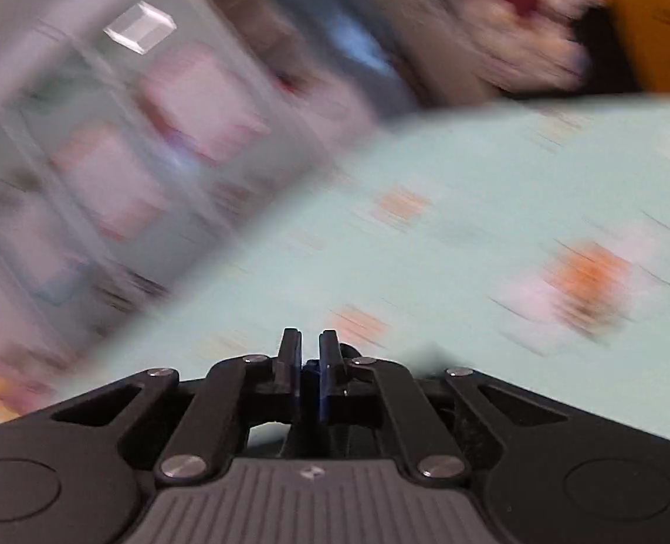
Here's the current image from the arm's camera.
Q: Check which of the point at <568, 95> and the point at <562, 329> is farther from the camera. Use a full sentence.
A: Between the point at <568, 95> and the point at <562, 329>, the more distant from the lens is the point at <568, 95>.
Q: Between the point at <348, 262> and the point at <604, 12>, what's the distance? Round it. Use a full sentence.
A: The 3D distance between the point at <348, 262> and the point at <604, 12> comes to 1.01 meters.
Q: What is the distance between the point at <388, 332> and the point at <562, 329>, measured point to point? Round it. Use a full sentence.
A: The point at <562, 329> lies at a distance from the point at <388, 332> of about 0.24 meters.
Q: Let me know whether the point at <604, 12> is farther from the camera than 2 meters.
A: no
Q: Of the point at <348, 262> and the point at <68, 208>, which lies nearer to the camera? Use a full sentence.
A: Between the point at <348, 262> and the point at <68, 208>, the one closer to the camera is the point at <348, 262>.
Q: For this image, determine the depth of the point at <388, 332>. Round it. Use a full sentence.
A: Looking through the camera, the point at <388, 332> is about 0.54 meters away.
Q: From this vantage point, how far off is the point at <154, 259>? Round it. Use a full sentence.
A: The image puts the point at <154, 259> at a depth of 2.36 meters.
